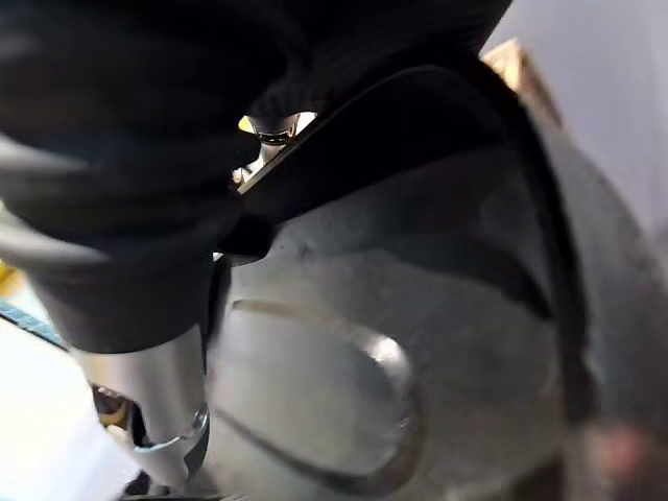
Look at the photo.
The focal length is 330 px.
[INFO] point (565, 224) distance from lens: 0.07 m
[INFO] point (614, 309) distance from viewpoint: 0.06 m
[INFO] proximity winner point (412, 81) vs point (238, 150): point (238, 150)
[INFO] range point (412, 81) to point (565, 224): 0.05 m
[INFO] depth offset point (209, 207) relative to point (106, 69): 0.02 m
